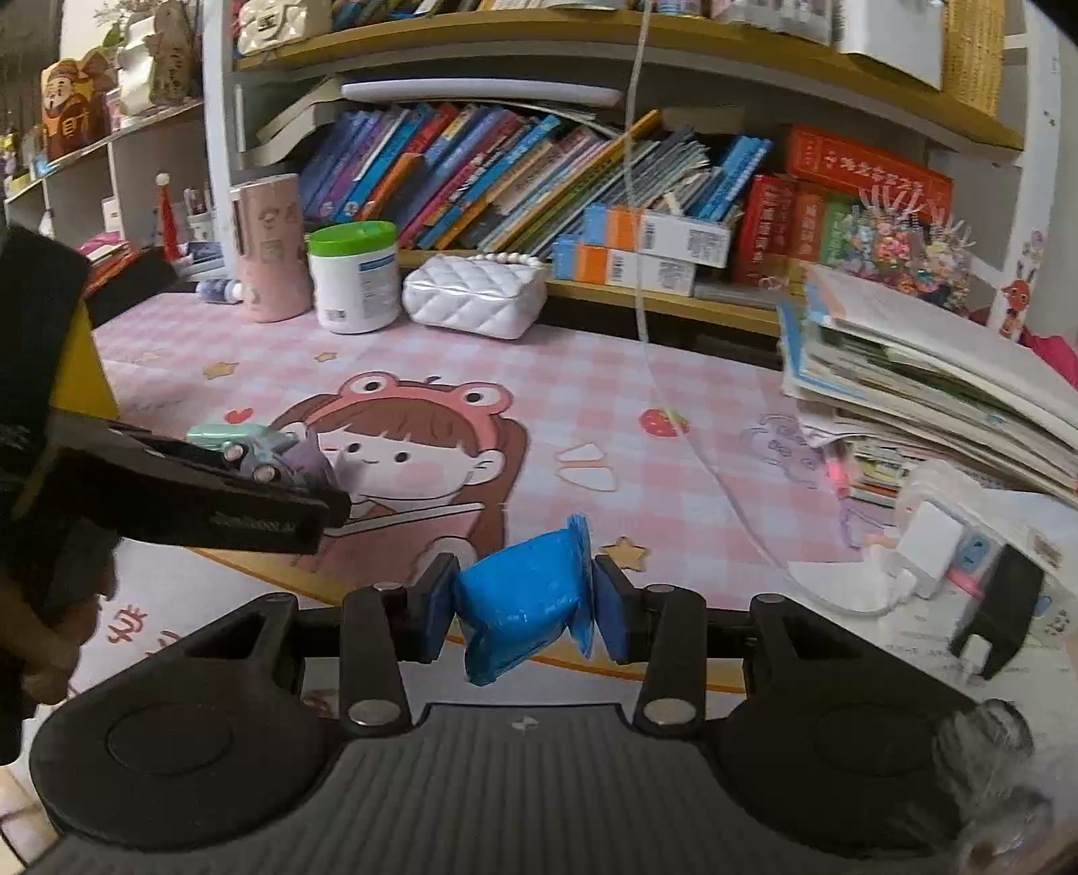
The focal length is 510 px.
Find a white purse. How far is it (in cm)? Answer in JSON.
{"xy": [492, 296], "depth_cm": 43.0}
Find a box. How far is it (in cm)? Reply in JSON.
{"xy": [578, 262], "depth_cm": 49.2}
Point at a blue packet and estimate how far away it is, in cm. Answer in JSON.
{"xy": [529, 590], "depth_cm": 12.0}
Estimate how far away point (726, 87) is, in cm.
43.8
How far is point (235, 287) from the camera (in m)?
0.55
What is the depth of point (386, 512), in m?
0.28
